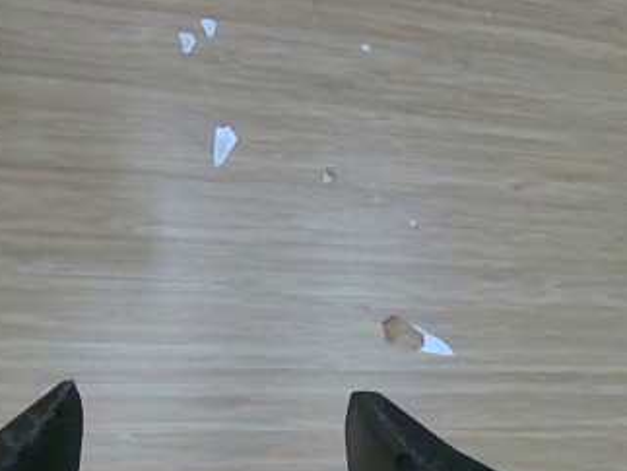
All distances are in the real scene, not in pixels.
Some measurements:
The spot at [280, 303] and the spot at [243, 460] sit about 7.3 centimeters from each other.
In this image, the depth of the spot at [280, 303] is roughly 32.7 centimeters.
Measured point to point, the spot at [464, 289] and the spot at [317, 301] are 7.1 centimeters apart.
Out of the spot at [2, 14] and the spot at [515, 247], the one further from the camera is the spot at [515, 247].
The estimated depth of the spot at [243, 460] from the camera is 33.1 centimeters.
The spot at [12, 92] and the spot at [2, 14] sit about 2.8 centimeters from each other.
